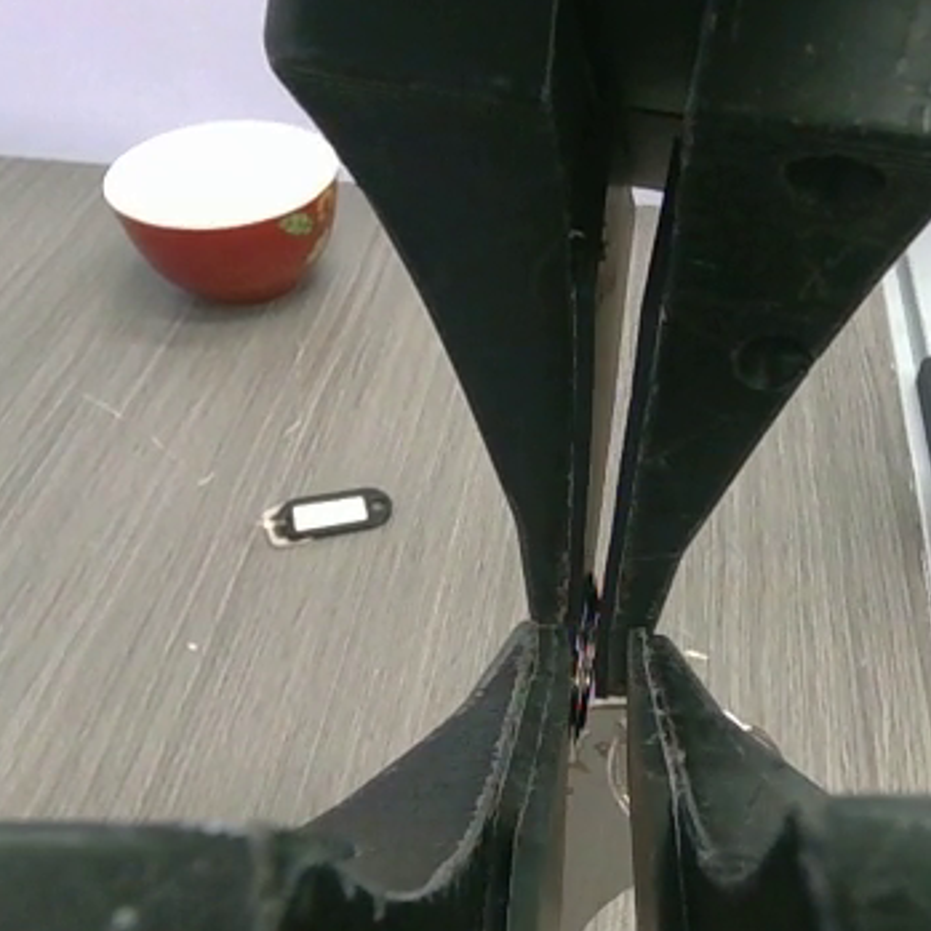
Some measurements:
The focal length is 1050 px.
object width the red-and-white bowl: 4 in
the red-and-white bowl distance from lens: 22 in
